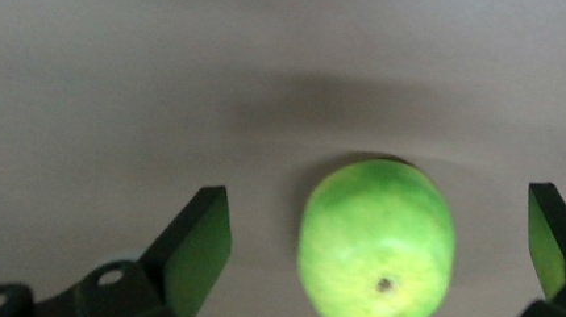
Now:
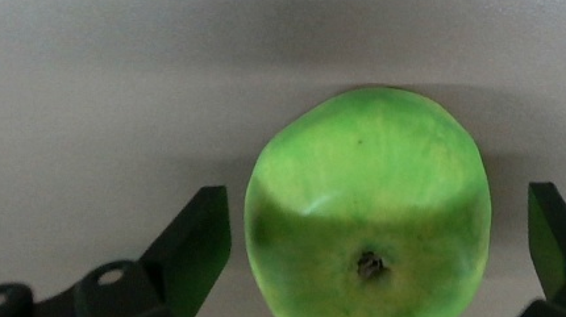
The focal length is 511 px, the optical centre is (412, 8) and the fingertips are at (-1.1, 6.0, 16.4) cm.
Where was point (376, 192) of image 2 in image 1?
[393, 245]
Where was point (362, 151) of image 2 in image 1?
[387, 219]
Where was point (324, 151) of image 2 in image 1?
[364, 216]
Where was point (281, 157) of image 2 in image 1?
[334, 218]
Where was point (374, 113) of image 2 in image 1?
[393, 192]
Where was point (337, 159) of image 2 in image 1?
[373, 223]
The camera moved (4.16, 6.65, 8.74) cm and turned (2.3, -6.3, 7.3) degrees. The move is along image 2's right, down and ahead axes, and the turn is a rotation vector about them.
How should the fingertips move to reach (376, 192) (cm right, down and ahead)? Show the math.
Match in image 1: (393, 245)
Lens distortion: small
Corrected for the turn = (393, 245) rotated by (-2.3, 6.3, -7.3) degrees = (482, 269)
Parallax in x = 482 - 376 = 106 px
Pixels from centre = 482 - 412 = 70 px
Depth = (focal length * move right - pixels from centre * move ahead) / parallax = (511 * 4.16 - 70 * 8.74) / 106 = (2125.76 - 611.8) / 106 = 1513.96 / 106 = 14.3 cm
Right of the camera = (x - centre x) * depth / focal length = (376 - 412) * 14.3 / 511 = -1.0 cm
Down from the camera = (y - centre y) * depth / focal length = (192 - 8) * 14.3 / 511 = 5.1 cm
From the fingertips = (right, down, depth) - fingertips = (-1.0, 5.1, 14.3) - (-1.1, 6.0, 16.4) = (0.1, -0.9, -2.1) cm
Between the fingers? maybe
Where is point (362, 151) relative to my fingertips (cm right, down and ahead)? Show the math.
Match in image 1: (387, 219)
Lens distortion: small
Corrected for the turn = (387, 219) rotated by (-2.3, 6.3, -7.3) degrees = (472, 242)
Parallax in x = 472 - 362 = 110 px
Pixels from centre = 472 - 412 = 60 px
Depth = (focal length * move right - pixels from centre * move ahead) / parallax = (511 * 4.16 - 60 * 8.74) / 110 = (2125.76 - 524.4) / 110 = 1601.36 / 110 = 14.6 cm
Right of the camera = (x - centre x) * depth / focal length = (362 - 412) * 14.6 / 511 = -1.4 cm
Down from the camera = (y - centre y) * depth / focal length = (151 - 8) * 14.6 / 511 = 4.1 cm
From the fingertips = (right, down, depth) - fingertips = (-1.4, 4.1, 14.6) - (-1.1, 6.0, 16.4) = (-0.3, -1.9, -1.8) cm
Between the fingers? no
